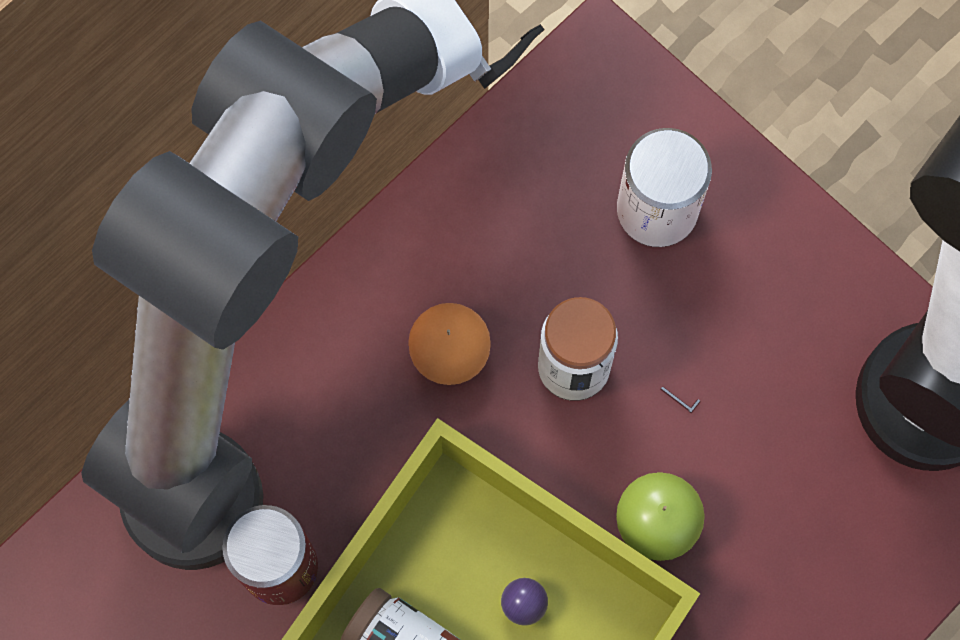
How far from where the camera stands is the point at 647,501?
151.9 cm

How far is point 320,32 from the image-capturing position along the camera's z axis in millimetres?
1717

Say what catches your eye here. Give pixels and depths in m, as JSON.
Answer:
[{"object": "ball", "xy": [524, 601], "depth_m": 1.520}, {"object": "jar", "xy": [577, 348], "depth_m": 1.499}]

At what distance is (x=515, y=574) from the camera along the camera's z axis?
1.566 meters

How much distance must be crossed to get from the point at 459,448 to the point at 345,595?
0.165 meters

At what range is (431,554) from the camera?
157.1cm

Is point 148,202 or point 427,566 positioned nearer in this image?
point 148,202

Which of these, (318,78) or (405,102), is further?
(405,102)

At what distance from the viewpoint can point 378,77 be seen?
135.0 cm

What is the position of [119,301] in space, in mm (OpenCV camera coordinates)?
(-360, -18, 1828)

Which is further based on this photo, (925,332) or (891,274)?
(891,274)

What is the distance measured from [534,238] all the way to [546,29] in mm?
856

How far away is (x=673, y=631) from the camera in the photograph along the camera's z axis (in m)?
1.481

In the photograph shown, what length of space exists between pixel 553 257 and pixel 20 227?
1.528ft

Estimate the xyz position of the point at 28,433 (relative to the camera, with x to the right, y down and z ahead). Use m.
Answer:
(-0.470, 0.118, 1.905)

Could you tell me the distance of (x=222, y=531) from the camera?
1.545 meters

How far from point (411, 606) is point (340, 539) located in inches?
3.87

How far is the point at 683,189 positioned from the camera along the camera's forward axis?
60.92 inches
